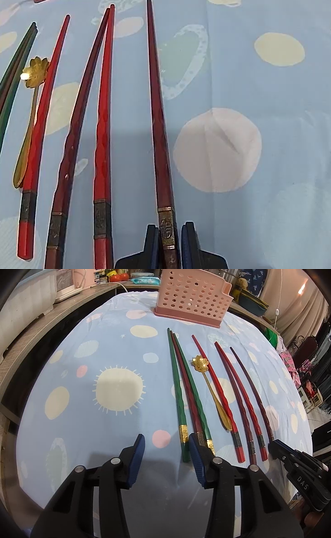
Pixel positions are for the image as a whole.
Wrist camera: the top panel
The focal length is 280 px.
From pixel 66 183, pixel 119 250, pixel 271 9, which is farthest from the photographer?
pixel 271 9

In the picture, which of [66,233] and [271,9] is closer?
[66,233]

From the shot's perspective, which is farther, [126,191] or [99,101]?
[99,101]

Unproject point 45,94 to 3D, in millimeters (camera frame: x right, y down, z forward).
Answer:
(-88, -31, 193)

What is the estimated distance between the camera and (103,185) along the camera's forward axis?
140 millimetres

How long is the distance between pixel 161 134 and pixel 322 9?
0.173m

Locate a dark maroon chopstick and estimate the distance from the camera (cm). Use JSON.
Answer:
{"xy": [158, 114], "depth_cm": 16.1}

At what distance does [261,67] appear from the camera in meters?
0.166

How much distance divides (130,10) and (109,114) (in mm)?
123

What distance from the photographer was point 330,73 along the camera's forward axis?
153 mm

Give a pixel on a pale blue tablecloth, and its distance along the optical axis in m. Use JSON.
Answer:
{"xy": [329, 114], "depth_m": 0.138}

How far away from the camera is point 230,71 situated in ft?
0.556

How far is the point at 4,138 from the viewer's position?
18.6 cm

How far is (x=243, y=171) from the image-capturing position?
0.131 meters

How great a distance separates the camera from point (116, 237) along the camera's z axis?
4.96 inches

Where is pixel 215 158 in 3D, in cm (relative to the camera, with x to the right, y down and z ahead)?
(2.5, 1.2, 13.8)

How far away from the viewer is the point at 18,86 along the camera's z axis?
0.218 meters

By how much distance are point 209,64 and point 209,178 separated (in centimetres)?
8.0

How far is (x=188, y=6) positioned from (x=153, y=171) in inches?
6.08
